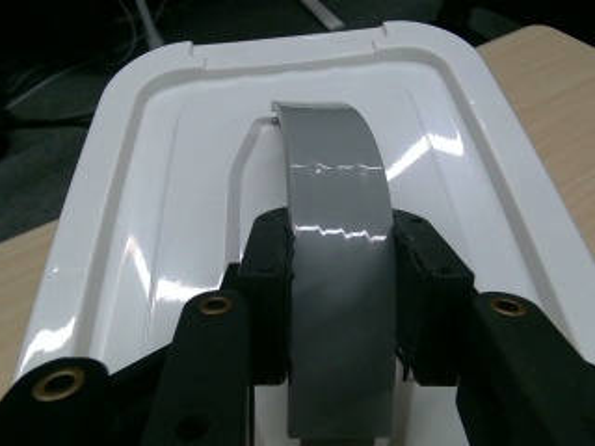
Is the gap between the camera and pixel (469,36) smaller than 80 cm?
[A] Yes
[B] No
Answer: [B]
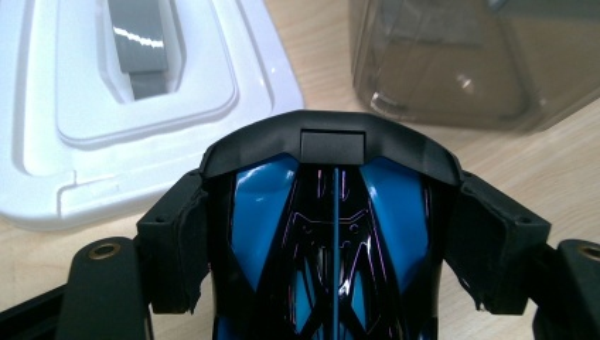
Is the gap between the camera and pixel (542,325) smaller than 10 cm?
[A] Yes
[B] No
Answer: [A]
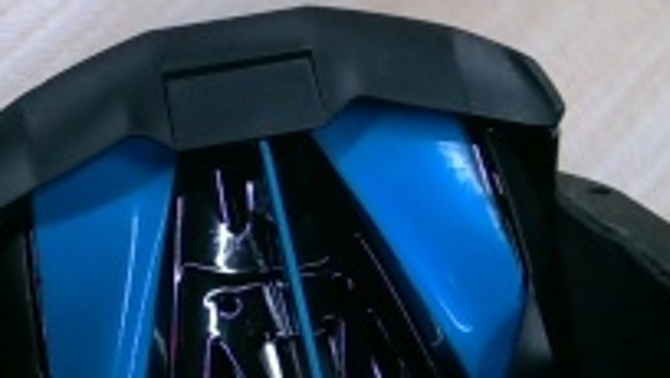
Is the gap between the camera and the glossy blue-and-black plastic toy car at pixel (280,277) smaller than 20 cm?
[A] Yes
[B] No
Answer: [A]
